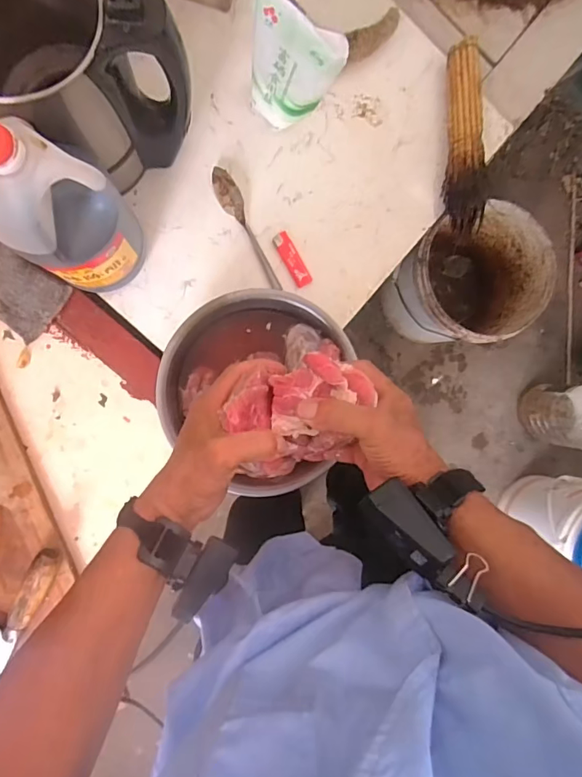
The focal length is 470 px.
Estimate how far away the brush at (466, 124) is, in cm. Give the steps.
Opposite edges: (464, 39), (464, 233)
Real size parallel to the image plane ≈ 26.7 cm
Size in pixels = 233 - 39 = 194 px
Depth = focal length · real size / size in pixels = 470 · 26.7 / 194 = 64.7 cm
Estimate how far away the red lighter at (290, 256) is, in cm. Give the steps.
Opposite edges: (277, 234), (306, 286)
Real size parallel to the image plane ≈ 8.2 cm
Size in pixels = √((306 - 277)² + (286 - 234)²) = 60 px
Depth = focal length · real size / size in pixels = 470 · 8.2 / 60 = 64.2 cm
